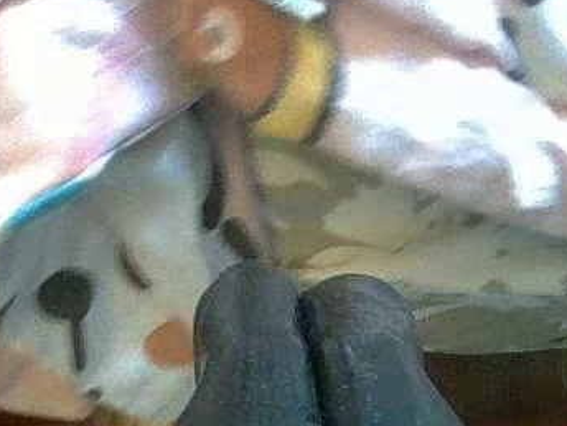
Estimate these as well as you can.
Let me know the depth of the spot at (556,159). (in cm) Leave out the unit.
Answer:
23.7
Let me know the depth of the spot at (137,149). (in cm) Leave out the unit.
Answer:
20.7
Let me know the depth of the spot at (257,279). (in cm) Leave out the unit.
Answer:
9.4
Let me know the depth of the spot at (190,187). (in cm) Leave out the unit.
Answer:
22.7
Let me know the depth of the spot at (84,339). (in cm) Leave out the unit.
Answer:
23.5
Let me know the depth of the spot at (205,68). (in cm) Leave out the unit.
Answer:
20.1
